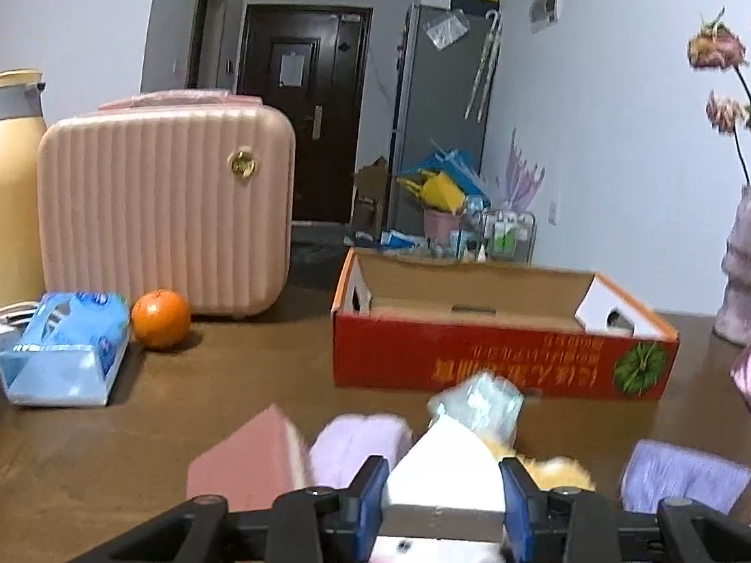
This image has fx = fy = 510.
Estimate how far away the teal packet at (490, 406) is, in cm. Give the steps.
Actual size ≈ 5.5 cm
Edge pixels: (443, 390), (518, 416)
Size in the image = √((518 − 443)² + (416 − 390)²) = 79 px
Depth = focal length × actual size / size in the image = 510 × 5.5 / 79 = 35.5 cm
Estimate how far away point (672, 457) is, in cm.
31.5
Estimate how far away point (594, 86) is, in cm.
161.9
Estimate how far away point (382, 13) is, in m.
3.96
